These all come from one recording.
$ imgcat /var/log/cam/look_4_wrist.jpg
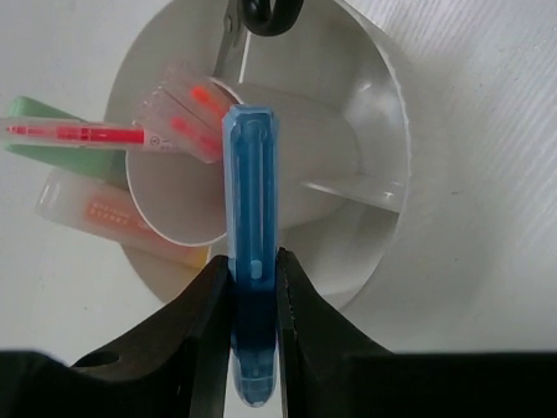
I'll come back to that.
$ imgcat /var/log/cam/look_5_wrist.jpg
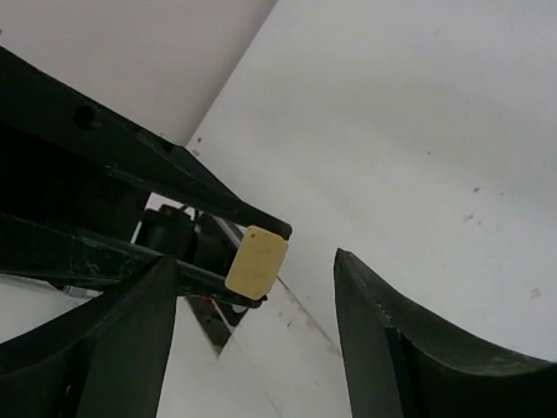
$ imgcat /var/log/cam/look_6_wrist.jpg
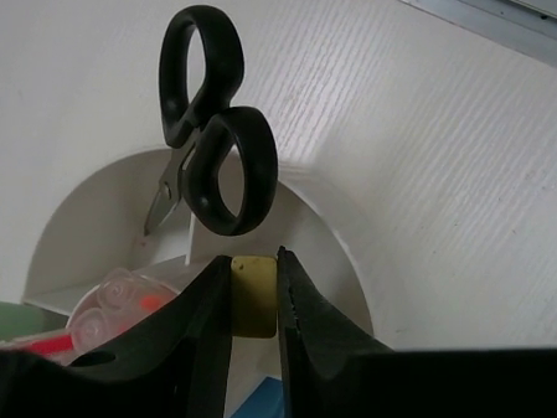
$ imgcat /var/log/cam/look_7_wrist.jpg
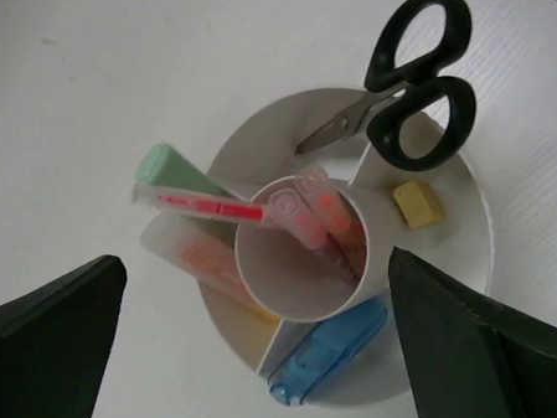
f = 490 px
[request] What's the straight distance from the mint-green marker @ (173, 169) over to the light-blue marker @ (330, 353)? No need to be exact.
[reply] Around 4 inches
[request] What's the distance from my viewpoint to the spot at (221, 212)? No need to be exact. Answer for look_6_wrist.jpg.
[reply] Around 6 inches
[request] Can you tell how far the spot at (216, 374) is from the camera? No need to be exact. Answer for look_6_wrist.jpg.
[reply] Around 4 inches
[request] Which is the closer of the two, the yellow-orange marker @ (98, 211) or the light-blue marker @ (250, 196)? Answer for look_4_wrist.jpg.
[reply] The light-blue marker
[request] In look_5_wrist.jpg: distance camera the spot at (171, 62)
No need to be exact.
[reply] Around 32 inches
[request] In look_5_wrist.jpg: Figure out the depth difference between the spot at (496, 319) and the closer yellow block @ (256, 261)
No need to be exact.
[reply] Around 9 inches
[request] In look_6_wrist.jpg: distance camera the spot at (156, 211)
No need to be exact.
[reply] Around 8 inches
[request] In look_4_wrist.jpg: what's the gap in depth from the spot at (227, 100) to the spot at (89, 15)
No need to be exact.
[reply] Around 7 inches
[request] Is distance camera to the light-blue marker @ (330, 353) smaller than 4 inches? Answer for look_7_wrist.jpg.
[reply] No
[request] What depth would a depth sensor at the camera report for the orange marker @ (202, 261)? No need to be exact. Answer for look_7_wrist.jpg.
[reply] Around 10 inches
